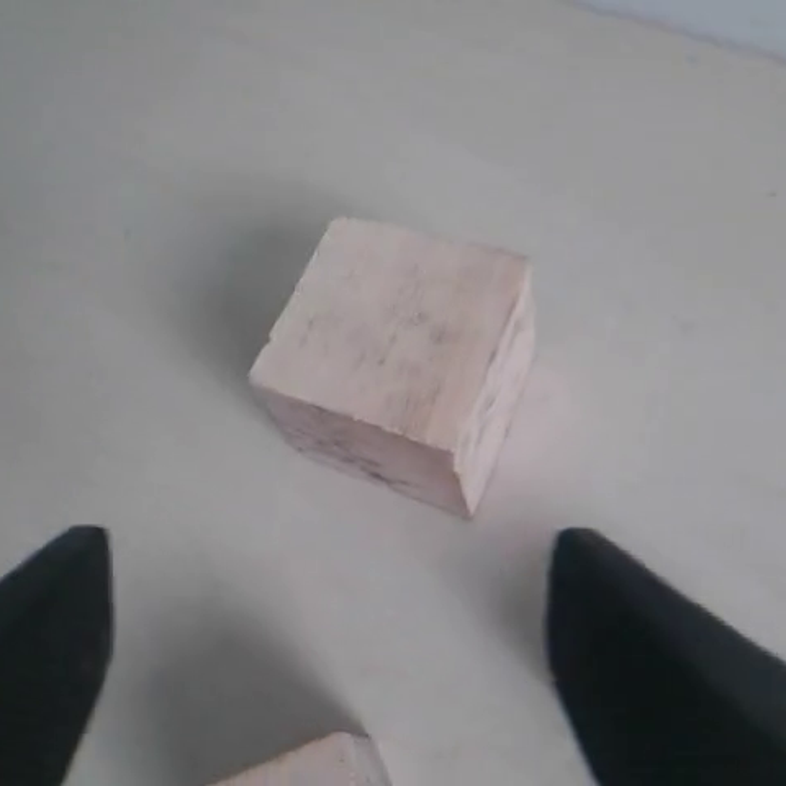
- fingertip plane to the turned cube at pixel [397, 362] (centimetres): 14
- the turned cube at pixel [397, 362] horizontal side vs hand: right
